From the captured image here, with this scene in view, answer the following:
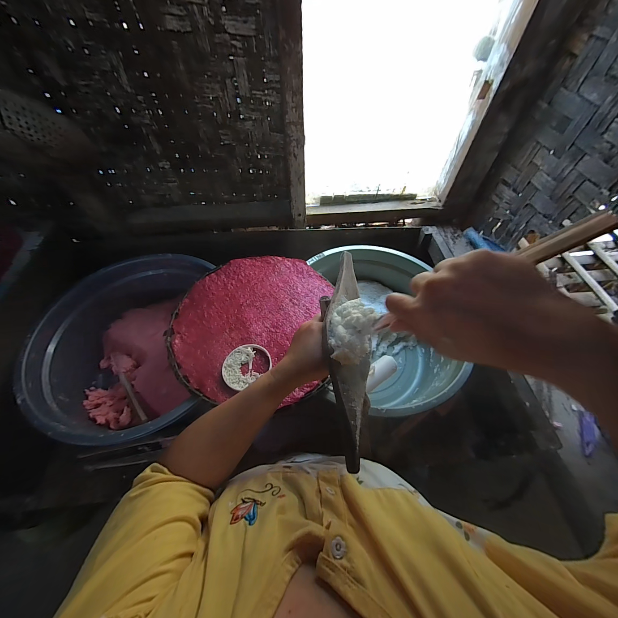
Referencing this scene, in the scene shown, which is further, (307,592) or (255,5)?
(255,5)

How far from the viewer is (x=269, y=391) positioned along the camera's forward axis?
30.9 centimetres

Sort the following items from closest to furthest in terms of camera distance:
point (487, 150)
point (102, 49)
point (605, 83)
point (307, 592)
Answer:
point (307, 592) < point (605, 83) < point (102, 49) < point (487, 150)

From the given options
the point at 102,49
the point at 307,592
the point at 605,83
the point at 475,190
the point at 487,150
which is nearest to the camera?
the point at 307,592

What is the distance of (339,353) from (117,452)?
0.559m

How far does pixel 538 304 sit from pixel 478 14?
0.850 meters

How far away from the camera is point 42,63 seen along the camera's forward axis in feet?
1.698

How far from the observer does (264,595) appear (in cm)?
17.8

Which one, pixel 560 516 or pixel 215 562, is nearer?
pixel 215 562

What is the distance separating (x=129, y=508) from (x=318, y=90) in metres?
1.009

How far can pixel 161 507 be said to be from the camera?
0.809ft

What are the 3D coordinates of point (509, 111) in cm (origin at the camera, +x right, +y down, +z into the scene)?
(46.6, -45.9, 60.2)

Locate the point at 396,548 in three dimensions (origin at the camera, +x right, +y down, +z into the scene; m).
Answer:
(0.071, 0.196, 0.212)

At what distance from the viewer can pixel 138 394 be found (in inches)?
21.78

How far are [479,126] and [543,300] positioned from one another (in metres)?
0.688

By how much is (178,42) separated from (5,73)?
0.974 ft

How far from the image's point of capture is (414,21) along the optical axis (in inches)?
25.98

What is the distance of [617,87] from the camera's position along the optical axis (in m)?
0.437

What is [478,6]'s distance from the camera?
1.959ft

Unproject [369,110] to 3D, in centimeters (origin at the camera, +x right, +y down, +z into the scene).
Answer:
(18.6, -60.9, 79.5)

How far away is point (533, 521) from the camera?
0.529 metres

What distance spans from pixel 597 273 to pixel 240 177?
3.291 feet

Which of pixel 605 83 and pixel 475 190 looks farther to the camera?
pixel 475 190
